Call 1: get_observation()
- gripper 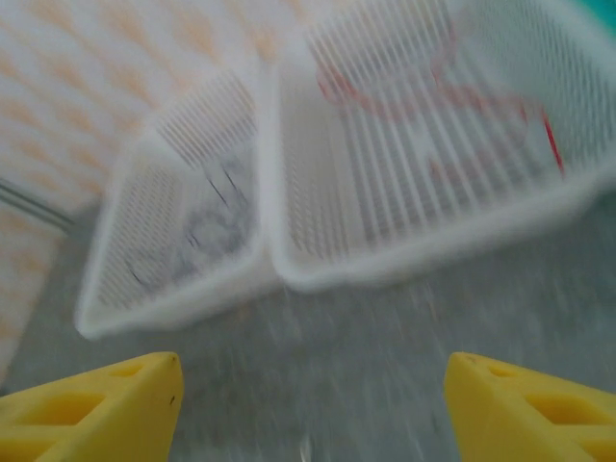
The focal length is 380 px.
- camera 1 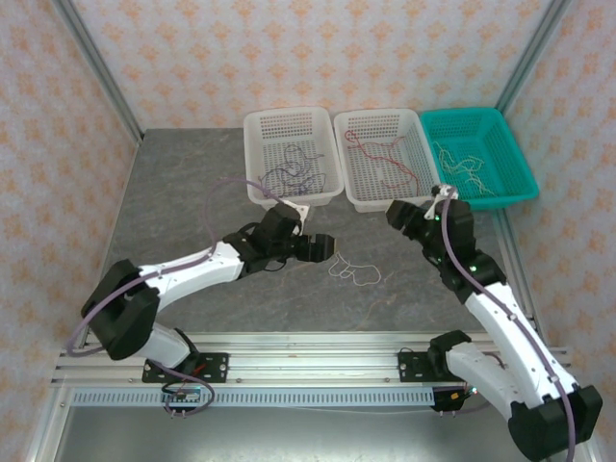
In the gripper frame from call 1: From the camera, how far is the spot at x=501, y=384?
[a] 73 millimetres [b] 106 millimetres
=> a
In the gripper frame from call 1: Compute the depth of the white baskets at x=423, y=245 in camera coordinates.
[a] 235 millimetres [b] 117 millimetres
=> a
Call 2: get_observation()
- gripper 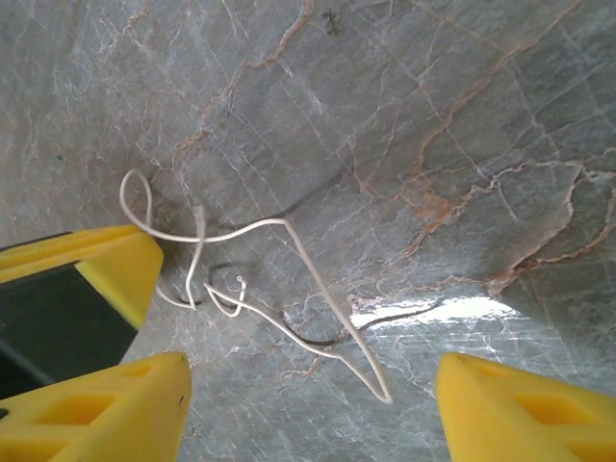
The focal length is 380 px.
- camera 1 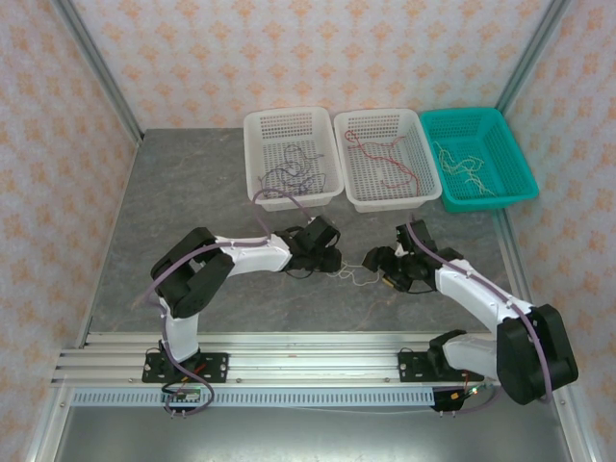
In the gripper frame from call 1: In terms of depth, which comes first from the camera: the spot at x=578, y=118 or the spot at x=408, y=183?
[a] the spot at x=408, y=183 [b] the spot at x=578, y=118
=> b
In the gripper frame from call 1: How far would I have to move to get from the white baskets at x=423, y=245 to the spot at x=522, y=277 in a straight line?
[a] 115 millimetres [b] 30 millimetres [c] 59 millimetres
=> a
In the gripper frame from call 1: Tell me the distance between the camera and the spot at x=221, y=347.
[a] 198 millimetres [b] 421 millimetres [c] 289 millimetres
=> b
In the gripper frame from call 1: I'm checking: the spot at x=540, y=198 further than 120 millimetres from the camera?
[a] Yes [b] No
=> a
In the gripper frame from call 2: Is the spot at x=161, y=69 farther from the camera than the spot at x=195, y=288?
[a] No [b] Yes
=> a
